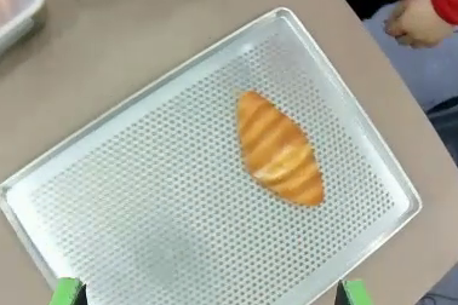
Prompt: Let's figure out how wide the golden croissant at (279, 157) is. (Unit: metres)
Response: Approximately 0.072 meters

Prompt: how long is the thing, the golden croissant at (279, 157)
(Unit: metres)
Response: Approximately 0.132 meters

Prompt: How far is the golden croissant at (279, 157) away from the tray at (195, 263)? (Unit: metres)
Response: Approximately 0.146 meters

